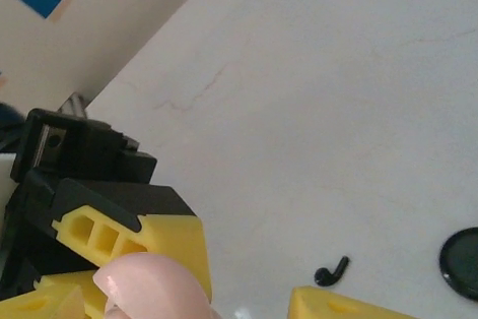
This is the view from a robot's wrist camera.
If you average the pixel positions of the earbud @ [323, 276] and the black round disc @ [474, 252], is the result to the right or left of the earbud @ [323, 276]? right
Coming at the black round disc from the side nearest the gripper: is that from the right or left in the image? left
